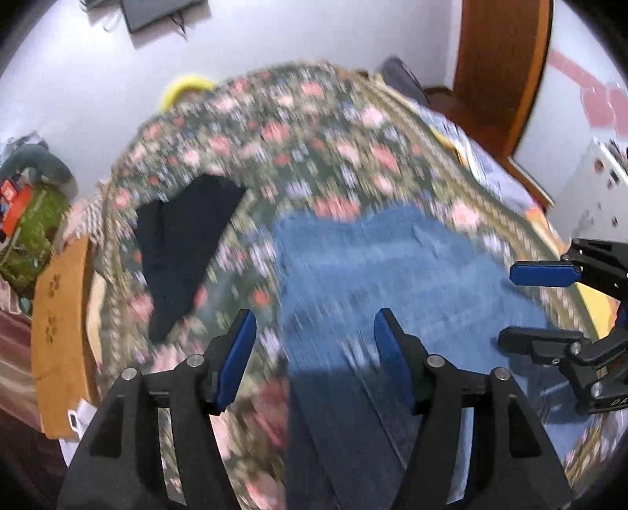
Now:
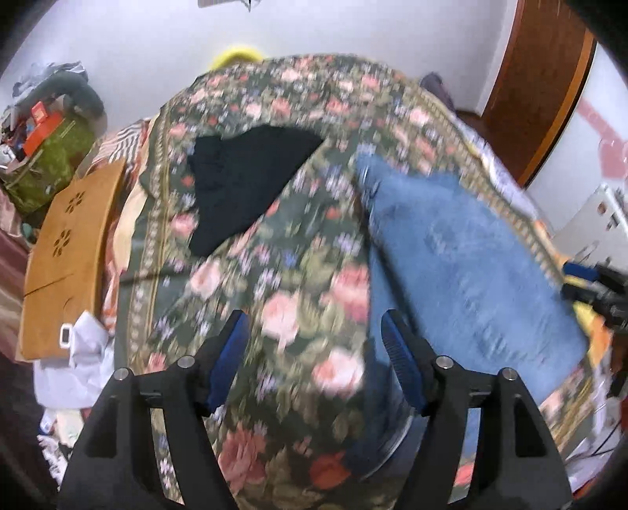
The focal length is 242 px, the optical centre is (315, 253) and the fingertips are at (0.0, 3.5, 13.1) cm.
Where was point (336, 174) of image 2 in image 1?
[260, 240]
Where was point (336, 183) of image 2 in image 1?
[262, 252]
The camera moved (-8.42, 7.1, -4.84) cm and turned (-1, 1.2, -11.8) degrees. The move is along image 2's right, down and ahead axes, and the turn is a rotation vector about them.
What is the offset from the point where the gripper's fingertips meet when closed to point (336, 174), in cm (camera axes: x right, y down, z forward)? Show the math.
Match in image 1: (260, 240)
Lens distortion: small
Without the rotation = (260, 240) rotated by (1, -1.2, 11.8) degrees = (259, 224)
Parallax in x = 259 - 336 = -77 px
Pixels from centre = 259 - 315 = -56 px
Depth = (focal length × move right - pixels from centre × move ahead) / parallax = (242 × (-8.42) - (-56) × (-4.84)) / (-77) = (-2037.64 - 271.04) / (-77) = -2308.68 / (-77) = 30.0 cm
Right of the camera ≈ 2.7 cm
Down from the camera ≈ -10.2 cm
From the fingertips = (right, down, depth) - fingertips = (2.7, -10.2, 30.0) - (0.0, 3.5, 13.1) = (2.7, -13.7, 16.9) cm
Between the fingers? no
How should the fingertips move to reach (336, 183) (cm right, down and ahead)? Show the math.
Match in image 1: (262, 252)
Lens distortion: small
Without the rotation = (262, 252) rotated by (1, -1.2, 11.8) degrees = (258, 236)
Parallax in x = 258 - 336 = -78 px
Pixels from centre = 258 - 315 = -57 px
Depth = (focal length × move right - pixels from centre × move ahead) / parallax = (242 × (-8.42) - (-57) × (-4.84)) / (-78) = (-2037.64 - 275.88) / (-78) = -2313.52 / (-78) = 29.7 cm
Right of the camera ≈ 2.7 cm
Down from the camera ≈ -8.8 cm
From the fingertips = (right, down, depth) - fingertips = (2.7, -8.8, 29.7) - (0.0, 3.5, 13.1) = (2.7, -12.3, 16.6) cm
Between the fingers? no
